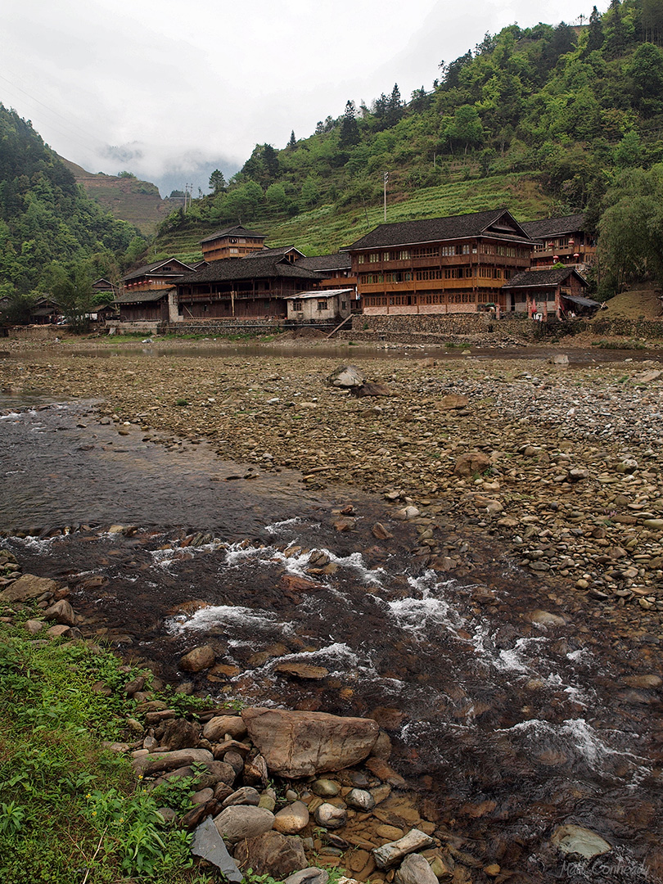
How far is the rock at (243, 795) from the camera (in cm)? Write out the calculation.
Edge pixels: (222, 802), (259, 801)
Real size ≈ 26.8 cm
Size in pixels = √((259 − 222)² + (802 − 801)²) = 37 px
Focal length ≈ 550 px
Depth = focal length × real size / size in pixels = 550 × 26.8 / 37 = 398.4 cm
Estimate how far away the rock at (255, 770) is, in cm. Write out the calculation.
Edge pixels: (257, 754), (257, 786)
Real size ≈ 24.7 cm
Size in pixels = 786 − 754 = 32 px
Depth = focal length × real size / size in pixels = 550 × 24.7 / 32 = 424.5 cm
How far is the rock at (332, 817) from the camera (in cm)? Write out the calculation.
Edge pixels: (313, 815), (347, 815)
Real size ≈ 24.3 cm
Size in pixels = 347 − 313 = 34 px
Depth = focal length × real size / size in pixels = 550 × 24.3 / 34 = 393.1 cm
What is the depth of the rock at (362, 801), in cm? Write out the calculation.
Edge pixels: (347, 794), (374, 806)
Real size ≈ 22.6 cm
Size in pixels = √((374 − 347)² + (806 − 794)²) = 30 px
Depth = focal length × real size / size in pixels = 550 × 22.6 / 30 = 414.3 cm
